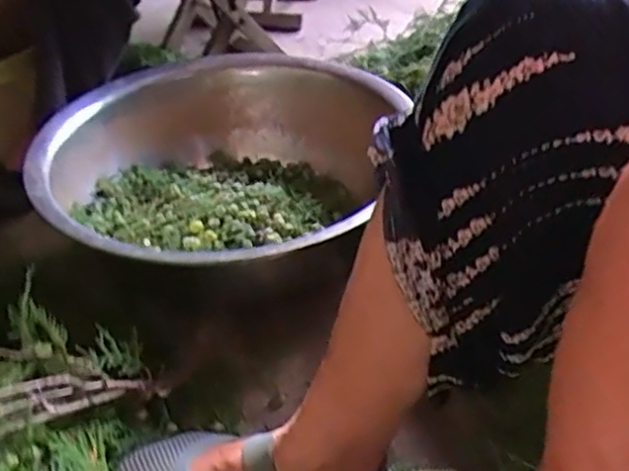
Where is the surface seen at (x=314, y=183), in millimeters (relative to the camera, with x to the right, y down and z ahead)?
(-1, -72, 917)

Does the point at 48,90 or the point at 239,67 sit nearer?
the point at 48,90

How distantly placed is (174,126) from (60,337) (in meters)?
0.50

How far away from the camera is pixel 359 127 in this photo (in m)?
0.94

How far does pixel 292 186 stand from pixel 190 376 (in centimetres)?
33.1

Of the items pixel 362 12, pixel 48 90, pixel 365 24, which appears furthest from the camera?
pixel 362 12

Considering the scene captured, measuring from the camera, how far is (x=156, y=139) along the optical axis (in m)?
0.92

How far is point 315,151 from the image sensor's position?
3.137 ft

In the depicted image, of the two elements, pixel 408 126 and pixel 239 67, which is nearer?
pixel 408 126

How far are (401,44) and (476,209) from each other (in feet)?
2.80

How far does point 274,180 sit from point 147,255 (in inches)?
11.81

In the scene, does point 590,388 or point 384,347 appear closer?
point 590,388

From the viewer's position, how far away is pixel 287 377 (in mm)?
666

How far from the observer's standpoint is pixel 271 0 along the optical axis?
1524 millimetres

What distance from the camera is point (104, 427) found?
1.843 feet

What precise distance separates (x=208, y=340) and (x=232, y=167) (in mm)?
311

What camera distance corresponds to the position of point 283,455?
0.50m

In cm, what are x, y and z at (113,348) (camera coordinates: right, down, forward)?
(-17.6, 9.9, 57.6)

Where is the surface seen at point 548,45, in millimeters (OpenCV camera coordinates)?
(122, -99, 343)

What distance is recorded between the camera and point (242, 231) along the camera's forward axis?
2.463 ft

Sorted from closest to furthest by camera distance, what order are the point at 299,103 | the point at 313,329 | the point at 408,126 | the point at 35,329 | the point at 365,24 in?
the point at 408,126 < the point at 35,329 < the point at 313,329 < the point at 299,103 < the point at 365,24

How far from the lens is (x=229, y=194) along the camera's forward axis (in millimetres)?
809

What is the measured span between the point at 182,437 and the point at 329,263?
238mm
